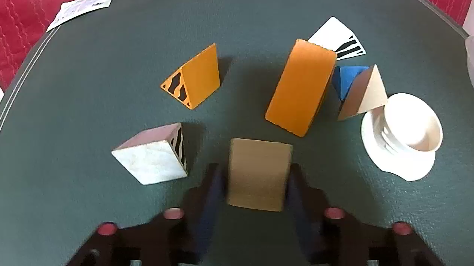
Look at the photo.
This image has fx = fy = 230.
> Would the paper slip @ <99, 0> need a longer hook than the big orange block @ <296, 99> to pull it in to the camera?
yes
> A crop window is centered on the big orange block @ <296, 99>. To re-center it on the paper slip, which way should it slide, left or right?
left
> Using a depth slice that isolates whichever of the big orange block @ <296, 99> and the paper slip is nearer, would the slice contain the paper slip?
no
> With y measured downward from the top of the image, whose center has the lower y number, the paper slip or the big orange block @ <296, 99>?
the paper slip
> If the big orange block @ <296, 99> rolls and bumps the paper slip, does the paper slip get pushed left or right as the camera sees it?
left
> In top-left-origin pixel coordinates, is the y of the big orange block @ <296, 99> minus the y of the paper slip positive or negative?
positive
